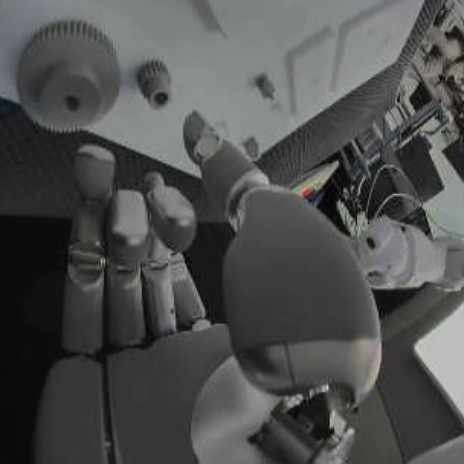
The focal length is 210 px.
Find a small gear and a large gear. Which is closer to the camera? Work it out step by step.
Small gear: at (154, 78), depth ~ 11.4 cm
Large gear: at (70, 75), depth ~ 7.8 cm
Depths: 7.8 < 11.4
Closer to the camera: large gear
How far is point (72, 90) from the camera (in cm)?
8.5
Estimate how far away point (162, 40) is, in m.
0.108
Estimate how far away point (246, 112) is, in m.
0.217
